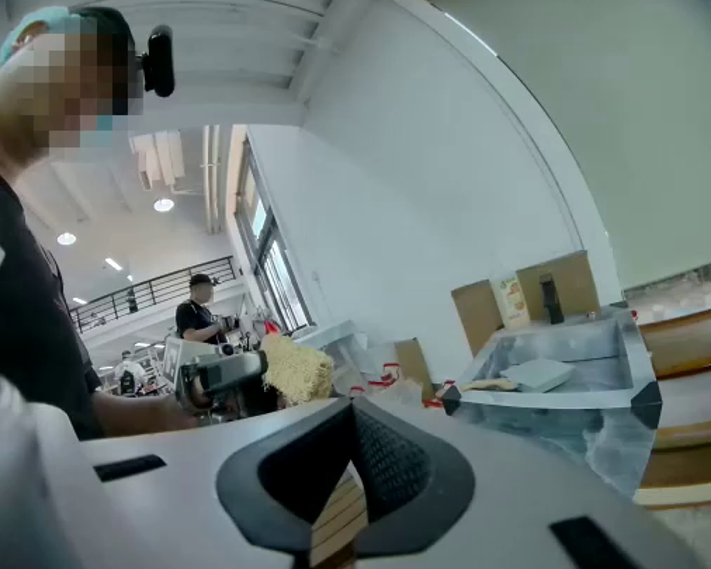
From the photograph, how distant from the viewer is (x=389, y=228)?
126.1cm

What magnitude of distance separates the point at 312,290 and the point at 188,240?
5.95 m

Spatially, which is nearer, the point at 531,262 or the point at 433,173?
the point at 531,262

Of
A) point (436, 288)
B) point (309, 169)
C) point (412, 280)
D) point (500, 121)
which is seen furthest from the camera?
point (309, 169)

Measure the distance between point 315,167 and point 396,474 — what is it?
2.01 metres

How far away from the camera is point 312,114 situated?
1542 millimetres

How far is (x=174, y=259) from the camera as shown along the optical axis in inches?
206.95

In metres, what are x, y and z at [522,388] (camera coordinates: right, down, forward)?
(0.483, 0.295, 0.478)

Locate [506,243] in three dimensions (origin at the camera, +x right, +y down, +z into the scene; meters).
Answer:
(0.624, -0.176, 0.767)

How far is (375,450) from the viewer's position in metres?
0.08

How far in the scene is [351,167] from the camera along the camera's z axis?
53.83 inches

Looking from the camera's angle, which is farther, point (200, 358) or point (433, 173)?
point (433, 173)

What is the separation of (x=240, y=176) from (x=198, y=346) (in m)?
6.32

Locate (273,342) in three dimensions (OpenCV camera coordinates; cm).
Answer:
(-8.8, 6.1, 21.3)

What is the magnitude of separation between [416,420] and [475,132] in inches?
42.04

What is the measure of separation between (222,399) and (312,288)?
216.3 cm

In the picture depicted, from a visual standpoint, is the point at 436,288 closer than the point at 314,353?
No

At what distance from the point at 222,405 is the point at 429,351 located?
4.051ft

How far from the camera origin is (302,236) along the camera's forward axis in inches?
87.88

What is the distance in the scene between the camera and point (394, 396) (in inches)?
38.16

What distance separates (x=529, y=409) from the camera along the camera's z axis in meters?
0.33

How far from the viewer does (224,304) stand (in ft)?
19.31

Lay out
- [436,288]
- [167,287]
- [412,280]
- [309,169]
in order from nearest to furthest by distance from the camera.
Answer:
[436,288] < [412,280] < [309,169] < [167,287]
